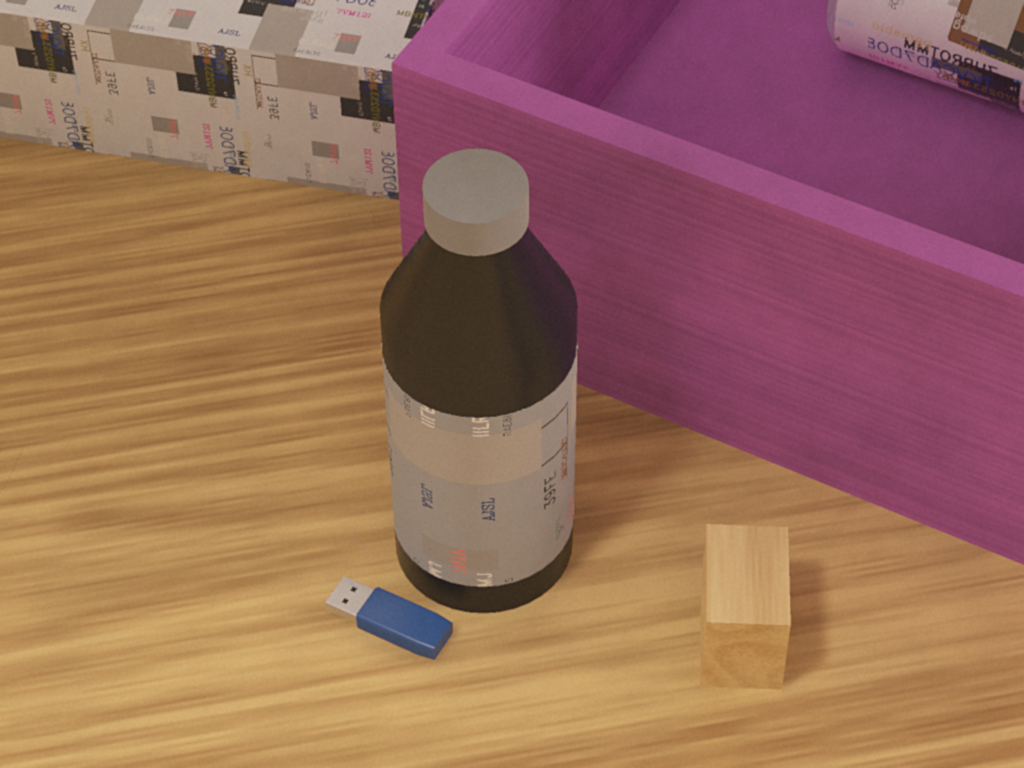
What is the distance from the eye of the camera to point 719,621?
0.76m

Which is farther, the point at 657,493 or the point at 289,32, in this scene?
the point at 289,32

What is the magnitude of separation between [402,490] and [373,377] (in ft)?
0.33

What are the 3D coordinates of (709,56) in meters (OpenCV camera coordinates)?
(0.078, -0.129, 0.978)

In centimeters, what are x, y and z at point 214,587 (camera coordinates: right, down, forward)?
(-9.8, 6.7, 81.4)

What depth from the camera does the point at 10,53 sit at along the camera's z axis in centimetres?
91.8

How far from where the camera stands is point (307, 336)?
34.91 inches

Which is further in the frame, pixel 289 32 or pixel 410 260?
pixel 289 32

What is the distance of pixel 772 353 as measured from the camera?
80.8 cm

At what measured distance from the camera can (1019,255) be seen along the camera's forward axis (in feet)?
2.97

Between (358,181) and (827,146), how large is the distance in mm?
179

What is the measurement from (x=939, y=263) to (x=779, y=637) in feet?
0.41

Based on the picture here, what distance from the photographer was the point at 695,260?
0.80 meters

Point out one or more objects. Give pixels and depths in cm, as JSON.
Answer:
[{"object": "block", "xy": [745, 606], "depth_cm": 76.5}, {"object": "bottle", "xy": [480, 393], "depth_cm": 72.4}]

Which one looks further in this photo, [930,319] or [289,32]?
[289,32]

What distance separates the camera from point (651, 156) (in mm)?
774

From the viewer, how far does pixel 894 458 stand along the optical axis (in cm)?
81.4

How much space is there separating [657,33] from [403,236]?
0.18 metres
